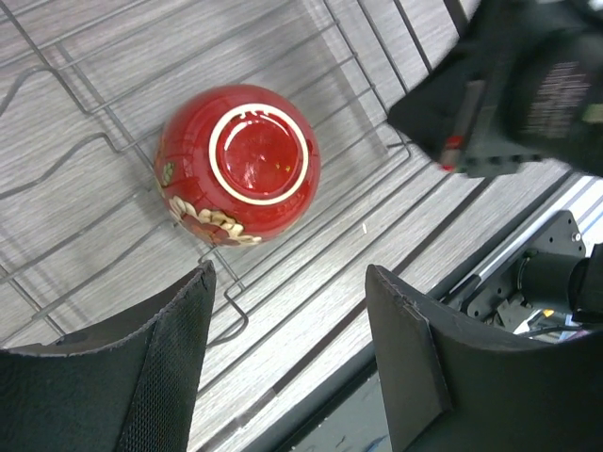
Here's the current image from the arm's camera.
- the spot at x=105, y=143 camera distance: 26 cm
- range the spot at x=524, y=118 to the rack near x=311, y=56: 20 cm
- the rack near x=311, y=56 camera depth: 32 cm
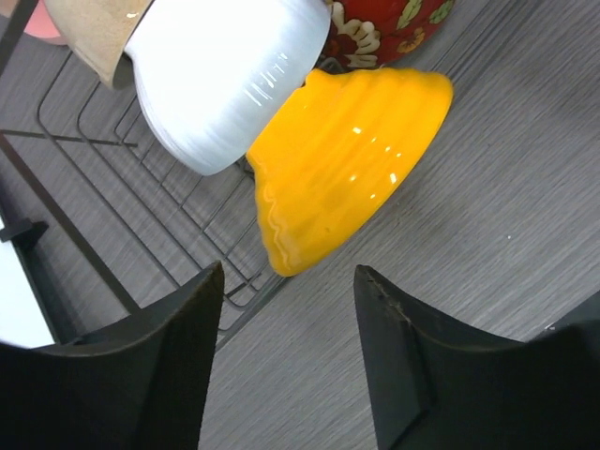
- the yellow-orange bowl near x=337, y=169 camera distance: 15 cm
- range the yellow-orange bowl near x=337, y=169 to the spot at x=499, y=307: 17 cm
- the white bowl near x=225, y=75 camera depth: 16 cm
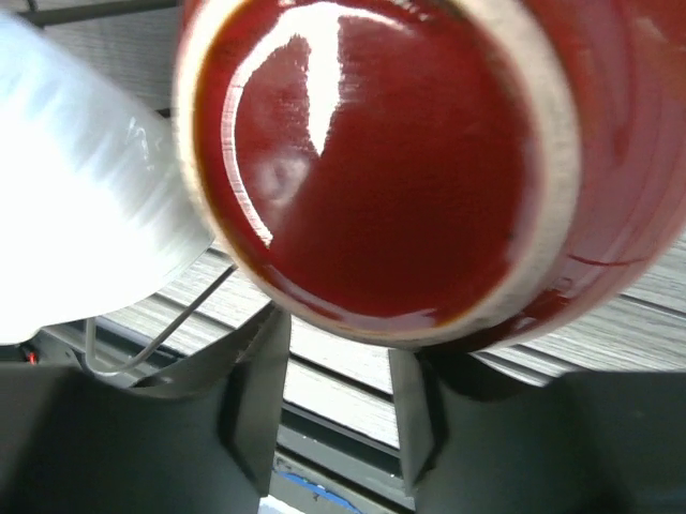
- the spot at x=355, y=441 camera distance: 27 cm
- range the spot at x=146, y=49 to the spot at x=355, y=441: 24 cm
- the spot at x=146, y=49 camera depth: 17 cm
